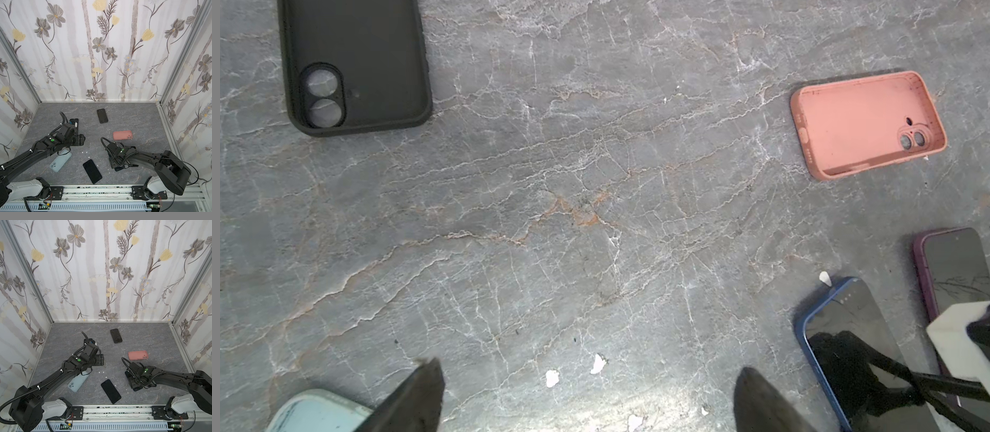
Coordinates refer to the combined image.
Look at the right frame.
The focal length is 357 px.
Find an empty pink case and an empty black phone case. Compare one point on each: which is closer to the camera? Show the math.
Empty pink case: pixel (867, 123), depth: about 31.5 cm
Empty black phone case: pixel (351, 13), depth: about 22.1 cm
Depths: 22.1 < 31.5
Closer: empty black phone case
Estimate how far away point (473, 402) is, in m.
0.205
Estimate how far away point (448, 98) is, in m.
0.231
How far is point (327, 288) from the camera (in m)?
0.197
